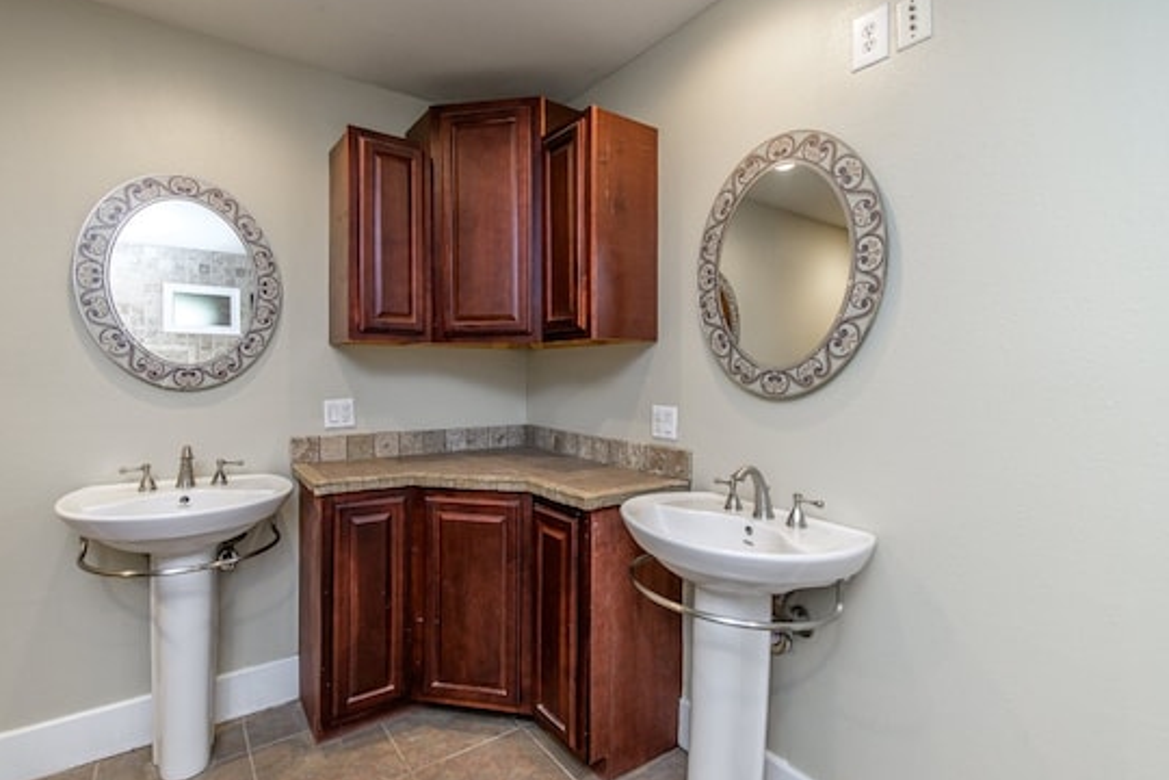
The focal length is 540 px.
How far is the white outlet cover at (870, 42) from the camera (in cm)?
138.4
